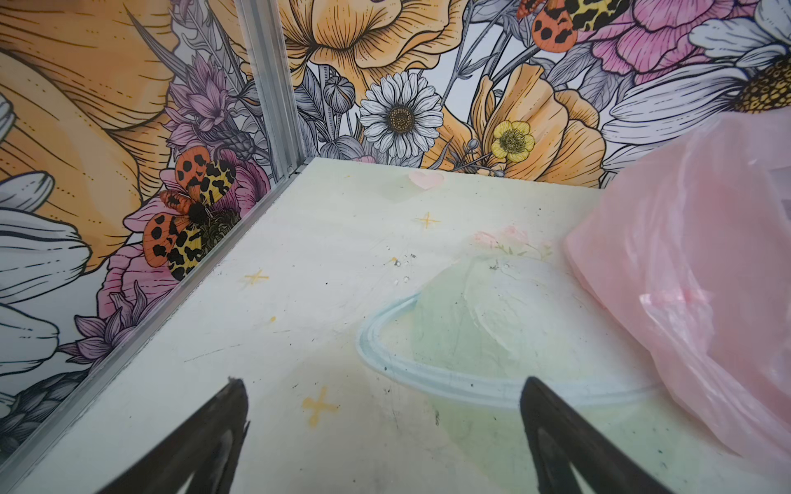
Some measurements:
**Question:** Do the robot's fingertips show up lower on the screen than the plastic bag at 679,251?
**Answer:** Yes.

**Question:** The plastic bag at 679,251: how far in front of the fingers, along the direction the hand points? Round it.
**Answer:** The plastic bag at 679,251: 9 cm.

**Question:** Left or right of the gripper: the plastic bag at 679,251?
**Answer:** Right, I think.

